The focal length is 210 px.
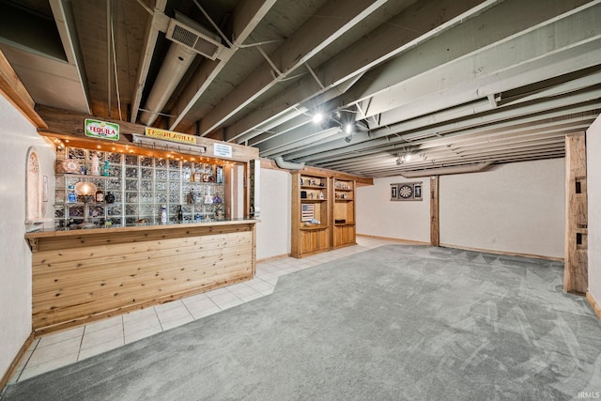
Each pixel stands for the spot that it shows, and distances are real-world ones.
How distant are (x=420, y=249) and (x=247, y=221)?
18.3ft

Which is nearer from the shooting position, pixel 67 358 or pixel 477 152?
pixel 67 358

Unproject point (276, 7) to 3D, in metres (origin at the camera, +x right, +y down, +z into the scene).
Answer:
(-0.17, -1.36, 1.49)

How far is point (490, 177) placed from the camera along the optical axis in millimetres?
6203

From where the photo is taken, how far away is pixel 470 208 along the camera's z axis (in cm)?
661

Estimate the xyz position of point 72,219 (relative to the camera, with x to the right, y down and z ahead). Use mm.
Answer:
(-3331, 275, 3117)

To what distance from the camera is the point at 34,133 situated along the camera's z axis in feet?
7.73

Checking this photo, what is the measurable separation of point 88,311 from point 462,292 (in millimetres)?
5085

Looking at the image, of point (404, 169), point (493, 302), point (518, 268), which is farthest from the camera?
point (404, 169)

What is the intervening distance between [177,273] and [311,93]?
9.92ft

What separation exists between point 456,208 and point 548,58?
236 inches

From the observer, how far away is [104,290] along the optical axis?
2574 mm

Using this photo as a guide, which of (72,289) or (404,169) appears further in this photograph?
(404,169)

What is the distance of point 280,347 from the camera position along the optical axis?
6.68ft

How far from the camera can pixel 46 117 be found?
2461mm

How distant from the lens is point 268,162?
536 centimetres

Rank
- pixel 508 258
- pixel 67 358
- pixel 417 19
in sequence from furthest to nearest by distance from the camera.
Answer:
pixel 508 258
pixel 67 358
pixel 417 19

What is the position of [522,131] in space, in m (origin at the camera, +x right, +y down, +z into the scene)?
(3.45, -1.08, 3.31)

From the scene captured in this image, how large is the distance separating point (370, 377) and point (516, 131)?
13.6 ft

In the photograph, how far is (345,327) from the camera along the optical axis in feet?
7.86

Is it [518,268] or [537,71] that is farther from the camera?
[518,268]

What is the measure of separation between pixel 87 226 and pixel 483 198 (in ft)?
29.9

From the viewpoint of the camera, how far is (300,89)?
2311mm
